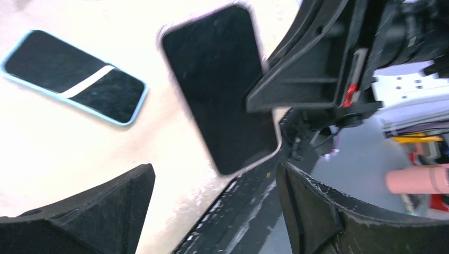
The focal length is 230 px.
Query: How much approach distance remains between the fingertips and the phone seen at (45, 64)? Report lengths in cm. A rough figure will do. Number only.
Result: 16
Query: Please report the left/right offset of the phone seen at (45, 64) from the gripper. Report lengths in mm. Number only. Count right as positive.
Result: -212
